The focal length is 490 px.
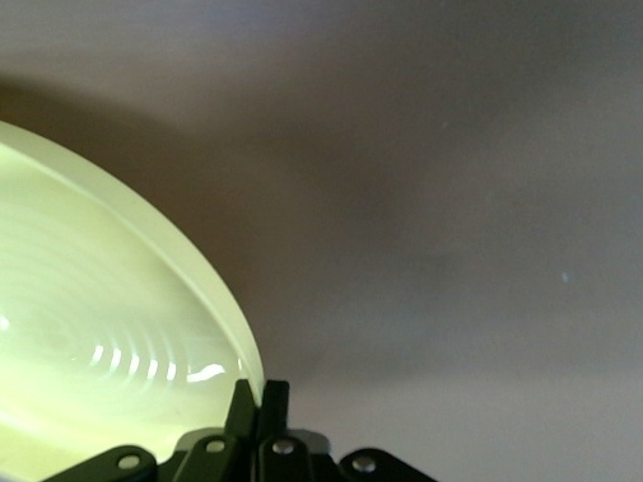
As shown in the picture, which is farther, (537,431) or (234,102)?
(537,431)

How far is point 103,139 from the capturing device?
5.38 inches

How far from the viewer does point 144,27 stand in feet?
0.381

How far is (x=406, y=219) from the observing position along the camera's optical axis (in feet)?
0.497

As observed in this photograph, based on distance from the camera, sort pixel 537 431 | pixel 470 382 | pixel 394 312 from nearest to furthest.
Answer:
pixel 394 312 → pixel 470 382 → pixel 537 431

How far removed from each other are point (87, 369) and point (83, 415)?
2.8 cm

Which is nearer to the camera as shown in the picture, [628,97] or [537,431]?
[628,97]

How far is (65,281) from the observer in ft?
0.531

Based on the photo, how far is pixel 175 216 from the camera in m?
0.154

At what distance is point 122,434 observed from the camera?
0.205 metres

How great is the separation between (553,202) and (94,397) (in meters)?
0.184

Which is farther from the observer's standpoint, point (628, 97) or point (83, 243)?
point (83, 243)

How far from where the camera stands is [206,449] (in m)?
0.116

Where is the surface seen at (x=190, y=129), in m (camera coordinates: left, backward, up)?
(0.036, -0.134, 0.031)

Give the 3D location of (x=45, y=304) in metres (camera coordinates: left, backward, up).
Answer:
(0.099, -0.171, -0.023)

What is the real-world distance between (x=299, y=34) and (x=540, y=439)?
0.207 m

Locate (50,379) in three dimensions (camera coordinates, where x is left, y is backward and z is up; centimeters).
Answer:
(11.1, -19.6, -5.7)

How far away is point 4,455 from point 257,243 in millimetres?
149

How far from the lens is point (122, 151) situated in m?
0.139

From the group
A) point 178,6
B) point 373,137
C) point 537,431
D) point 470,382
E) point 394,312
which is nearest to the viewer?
point 178,6

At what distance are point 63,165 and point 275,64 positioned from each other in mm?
59

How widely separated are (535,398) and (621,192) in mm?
103

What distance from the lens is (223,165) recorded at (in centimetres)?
14.1
